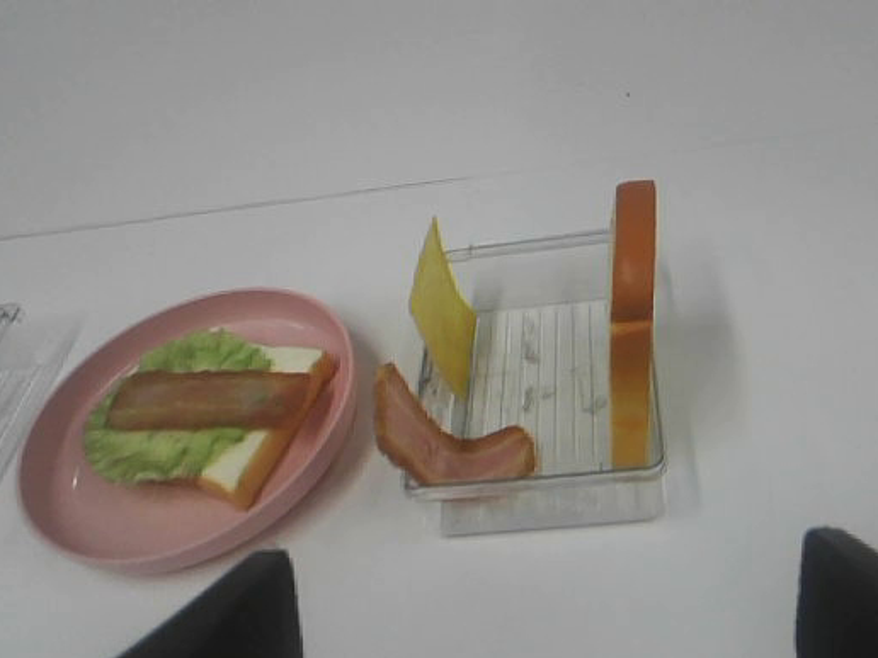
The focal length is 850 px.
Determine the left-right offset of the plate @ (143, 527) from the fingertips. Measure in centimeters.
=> Left by 21.6 cm
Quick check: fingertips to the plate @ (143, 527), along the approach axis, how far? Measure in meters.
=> 0.330 m
